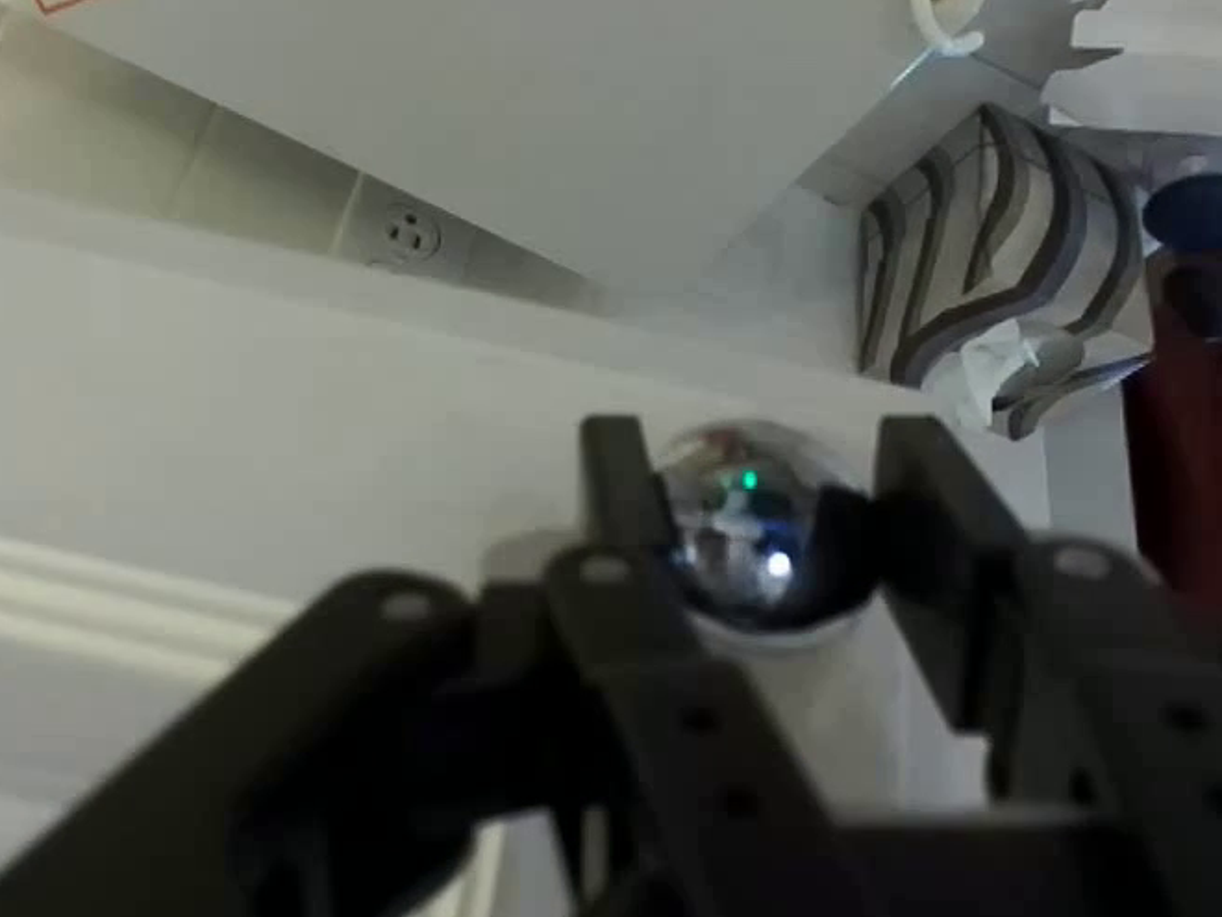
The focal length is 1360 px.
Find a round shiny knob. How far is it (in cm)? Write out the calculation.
Location: (747, 469)
Edges: (731, 424), (795, 644)
Span in the image = √((795 − 731)² + (644 − 424)²) = 229 px
Real span ≈ 3.0 cm
Depth = focal length × real span / span in the image = 1360 × 3.0 / 229 = 17.8 cm
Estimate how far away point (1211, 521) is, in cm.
151.7
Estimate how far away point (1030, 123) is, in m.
0.788
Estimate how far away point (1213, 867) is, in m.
0.080
